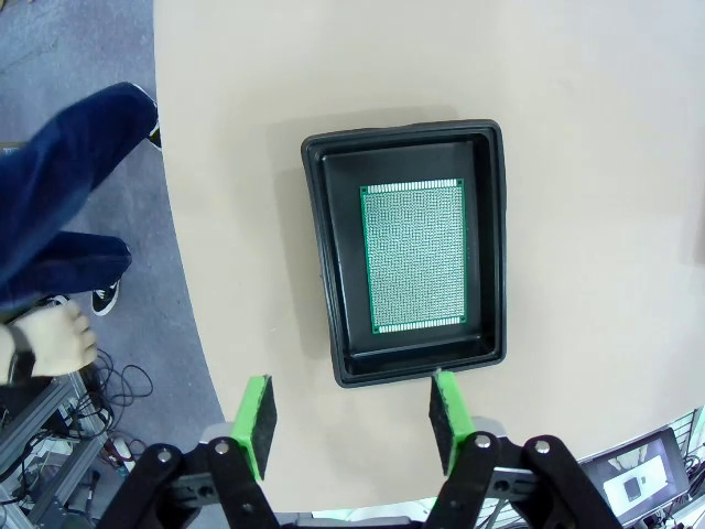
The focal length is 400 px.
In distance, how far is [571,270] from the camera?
31.7 cm

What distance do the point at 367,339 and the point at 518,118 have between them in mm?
217

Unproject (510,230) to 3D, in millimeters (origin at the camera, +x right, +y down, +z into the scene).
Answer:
(128, -31, 304)

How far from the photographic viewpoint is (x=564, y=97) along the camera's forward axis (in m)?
0.273

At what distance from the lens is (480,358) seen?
0.994 feet

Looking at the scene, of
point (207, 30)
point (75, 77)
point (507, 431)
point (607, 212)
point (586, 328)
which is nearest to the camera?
point (207, 30)

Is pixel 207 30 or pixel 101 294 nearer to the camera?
pixel 207 30

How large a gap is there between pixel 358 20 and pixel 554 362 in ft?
1.134

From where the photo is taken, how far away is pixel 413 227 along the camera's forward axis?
297 millimetres

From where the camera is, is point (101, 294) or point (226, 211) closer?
point (226, 211)

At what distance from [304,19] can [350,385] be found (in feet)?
0.923

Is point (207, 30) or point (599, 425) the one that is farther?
point (599, 425)

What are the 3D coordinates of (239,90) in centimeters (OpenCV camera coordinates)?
(-8.3, -13.1, 26.3)

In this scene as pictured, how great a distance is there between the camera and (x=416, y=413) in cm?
35.2

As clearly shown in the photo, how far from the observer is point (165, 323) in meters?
1.230

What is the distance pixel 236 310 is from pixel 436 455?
24.6cm

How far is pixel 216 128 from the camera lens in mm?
271

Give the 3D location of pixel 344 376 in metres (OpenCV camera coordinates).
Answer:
(-0.006, 0.083, 0.300)

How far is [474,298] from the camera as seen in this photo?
0.313 meters

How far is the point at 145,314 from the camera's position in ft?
3.999

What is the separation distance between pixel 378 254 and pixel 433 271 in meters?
0.046

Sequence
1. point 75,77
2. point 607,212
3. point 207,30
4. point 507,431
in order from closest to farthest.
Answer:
point 207,30 → point 607,212 → point 507,431 → point 75,77

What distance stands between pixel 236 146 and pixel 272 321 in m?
0.141
